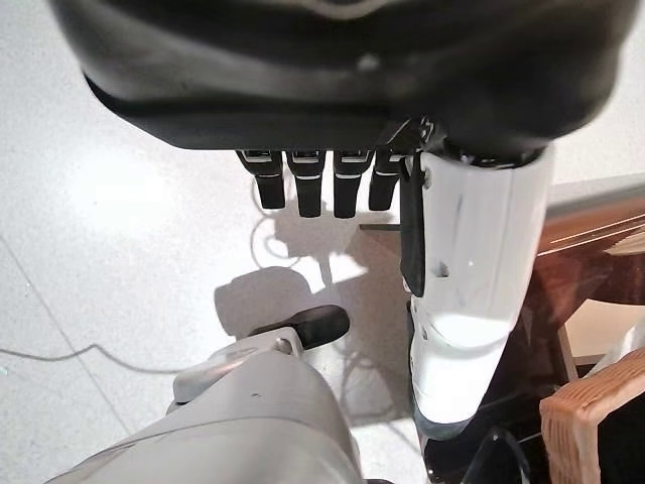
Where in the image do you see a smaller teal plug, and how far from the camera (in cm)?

I don't see the smaller teal plug anywhere in the frame.

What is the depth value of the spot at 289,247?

57.7 cm

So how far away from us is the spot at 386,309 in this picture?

58.4 cm

